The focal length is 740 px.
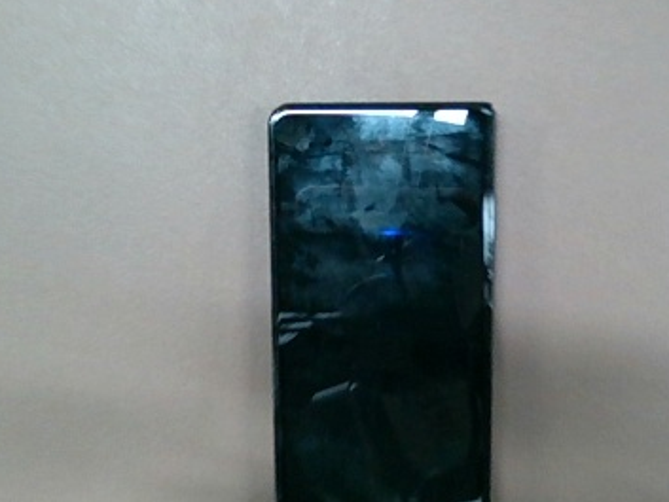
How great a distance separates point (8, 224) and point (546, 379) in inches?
7.40

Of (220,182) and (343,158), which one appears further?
(220,182)

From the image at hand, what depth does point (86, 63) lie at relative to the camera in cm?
24.6

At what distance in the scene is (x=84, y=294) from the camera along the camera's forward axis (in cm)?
25.2

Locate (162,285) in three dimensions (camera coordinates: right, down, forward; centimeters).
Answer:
(-5.7, 1.2, 25.0)

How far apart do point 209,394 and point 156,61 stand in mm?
112

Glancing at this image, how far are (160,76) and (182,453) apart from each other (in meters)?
0.127

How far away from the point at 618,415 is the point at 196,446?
0.478 ft

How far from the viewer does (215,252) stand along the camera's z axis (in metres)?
0.248

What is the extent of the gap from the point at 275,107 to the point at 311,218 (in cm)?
4.2

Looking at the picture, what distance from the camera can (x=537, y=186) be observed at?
9.42 inches

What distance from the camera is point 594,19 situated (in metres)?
0.234

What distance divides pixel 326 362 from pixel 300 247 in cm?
3.7

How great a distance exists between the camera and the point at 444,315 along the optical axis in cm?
22.7

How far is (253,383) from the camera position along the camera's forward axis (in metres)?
0.251

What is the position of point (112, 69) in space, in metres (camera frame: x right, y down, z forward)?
(-0.072, -0.059, 0.246)

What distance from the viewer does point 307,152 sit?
22.6cm

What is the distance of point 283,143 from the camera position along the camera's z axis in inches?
8.92

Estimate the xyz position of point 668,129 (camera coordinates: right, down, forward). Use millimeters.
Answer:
(110, -40, 235)
